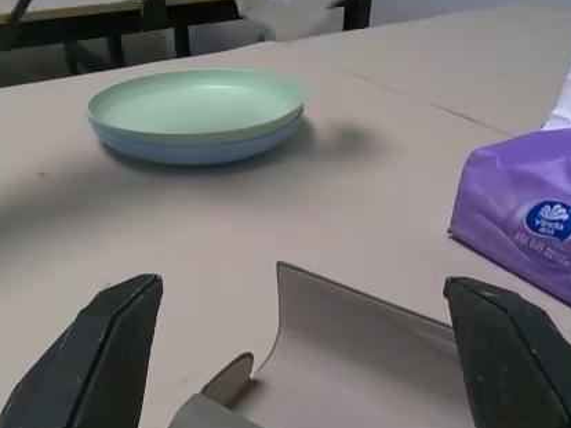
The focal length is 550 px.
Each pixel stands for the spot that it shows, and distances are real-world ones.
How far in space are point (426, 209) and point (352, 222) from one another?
0.058 metres

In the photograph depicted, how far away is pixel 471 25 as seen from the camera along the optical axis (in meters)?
0.932

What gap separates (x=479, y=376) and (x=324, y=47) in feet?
2.381

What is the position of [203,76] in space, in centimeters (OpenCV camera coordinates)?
(-8.4, -13.9, 56.0)

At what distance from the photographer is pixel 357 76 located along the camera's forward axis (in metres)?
0.664

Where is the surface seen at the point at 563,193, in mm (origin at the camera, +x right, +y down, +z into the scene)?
(145, -10, 295)

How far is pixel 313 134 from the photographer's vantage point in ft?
1.652

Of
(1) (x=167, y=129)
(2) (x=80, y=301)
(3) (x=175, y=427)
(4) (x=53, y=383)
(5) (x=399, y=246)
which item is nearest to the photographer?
(4) (x=53, y=383)

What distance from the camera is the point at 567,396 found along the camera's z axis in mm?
83

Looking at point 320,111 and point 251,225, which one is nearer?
point 251,225

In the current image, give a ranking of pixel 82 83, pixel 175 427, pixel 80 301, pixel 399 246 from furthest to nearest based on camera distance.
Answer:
pixel 82 83, pixel 399 246, pixel 80 301, pixel 175 427

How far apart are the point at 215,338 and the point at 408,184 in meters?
0.218

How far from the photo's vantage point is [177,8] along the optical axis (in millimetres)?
1153

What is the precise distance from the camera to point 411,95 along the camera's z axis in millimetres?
606

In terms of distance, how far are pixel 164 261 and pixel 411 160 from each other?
0.235m

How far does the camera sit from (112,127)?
420mm

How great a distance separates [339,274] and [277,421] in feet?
0.375

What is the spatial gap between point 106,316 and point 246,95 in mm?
464

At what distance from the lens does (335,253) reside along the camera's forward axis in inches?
13.37

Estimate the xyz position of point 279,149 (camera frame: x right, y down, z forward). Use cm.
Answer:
(-0.6, -5.4, 47.0)

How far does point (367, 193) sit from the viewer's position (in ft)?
1.336

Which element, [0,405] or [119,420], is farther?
[0,405]

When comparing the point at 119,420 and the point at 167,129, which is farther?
the point at 167,129
